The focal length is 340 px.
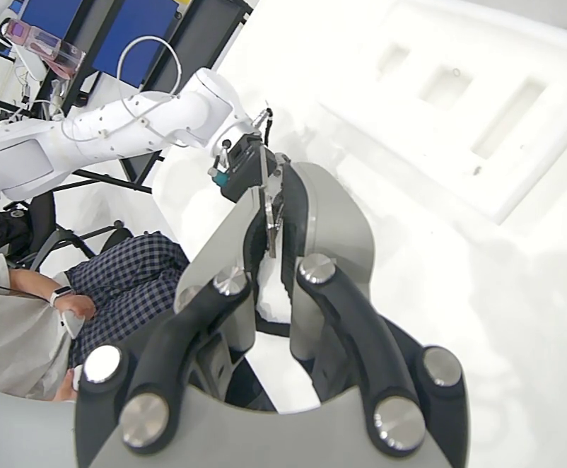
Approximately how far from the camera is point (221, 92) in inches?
17.69

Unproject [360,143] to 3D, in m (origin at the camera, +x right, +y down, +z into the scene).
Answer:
(0.111, -0.133, 0.485)

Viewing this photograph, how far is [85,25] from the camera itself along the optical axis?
38.40 inches

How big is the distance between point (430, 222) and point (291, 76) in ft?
1.181

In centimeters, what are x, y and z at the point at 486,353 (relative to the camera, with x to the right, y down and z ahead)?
(21.2, 12.6, 36.4)

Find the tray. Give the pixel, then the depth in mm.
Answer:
(517, 169), 334 mm

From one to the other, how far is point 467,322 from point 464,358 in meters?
0.038

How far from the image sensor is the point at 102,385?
72 mm

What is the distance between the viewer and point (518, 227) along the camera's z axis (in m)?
0.356

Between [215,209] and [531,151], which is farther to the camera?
[215,209]

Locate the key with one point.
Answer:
(270,223)

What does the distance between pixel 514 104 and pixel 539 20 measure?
81.5cm

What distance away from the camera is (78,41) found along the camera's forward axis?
0.989 m

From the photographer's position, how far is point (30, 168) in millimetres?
482

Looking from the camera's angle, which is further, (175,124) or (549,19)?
(549,19)

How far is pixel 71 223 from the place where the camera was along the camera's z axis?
246.7 centimetres

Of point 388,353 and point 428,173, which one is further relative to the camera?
point 428,173

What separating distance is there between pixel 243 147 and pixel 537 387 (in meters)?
0.396

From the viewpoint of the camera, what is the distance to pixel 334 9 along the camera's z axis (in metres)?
0.539
